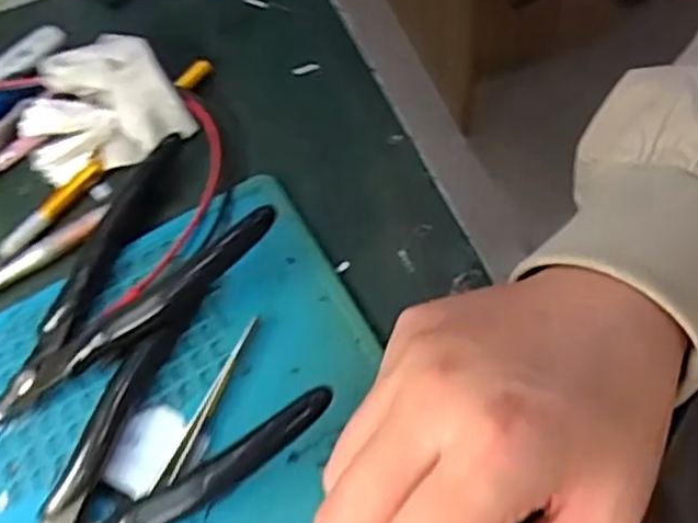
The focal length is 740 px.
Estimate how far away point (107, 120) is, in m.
0.315
